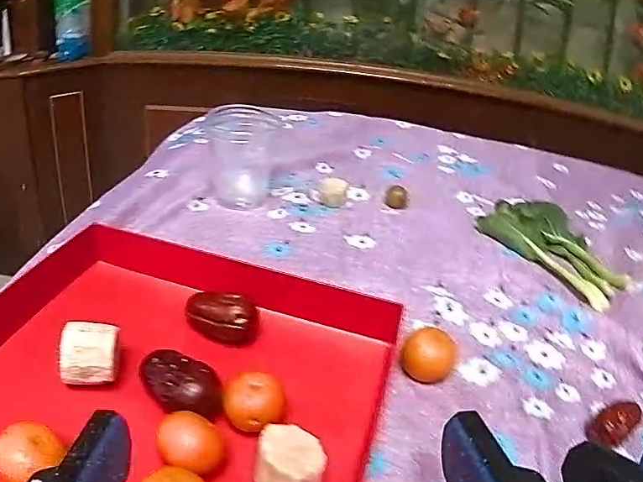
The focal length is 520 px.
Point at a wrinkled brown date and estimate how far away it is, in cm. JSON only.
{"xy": [226, 317], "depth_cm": 31.0}
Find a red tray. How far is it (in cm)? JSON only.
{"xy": [328, 341], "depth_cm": 33.3}
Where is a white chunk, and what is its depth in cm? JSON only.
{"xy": [290, 458], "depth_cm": 22.7}
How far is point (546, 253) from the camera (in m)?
0.447
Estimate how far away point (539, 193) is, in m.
0.595
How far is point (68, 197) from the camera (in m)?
1.536
